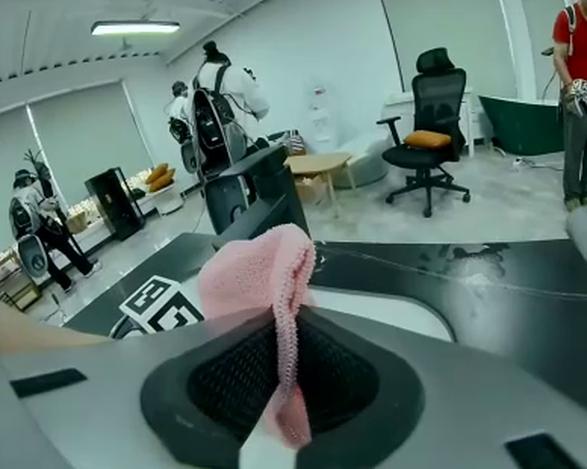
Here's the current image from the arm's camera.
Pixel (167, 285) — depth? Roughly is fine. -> approximately 26 centimetres
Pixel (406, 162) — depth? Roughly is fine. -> approximately 149 centimetres
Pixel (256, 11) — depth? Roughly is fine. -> approximately 234 centimetres
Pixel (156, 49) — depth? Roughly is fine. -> approximately 291 centimetres
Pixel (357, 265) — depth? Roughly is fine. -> approximately 32 centimetres
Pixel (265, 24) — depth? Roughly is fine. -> approximately 244 centimetres
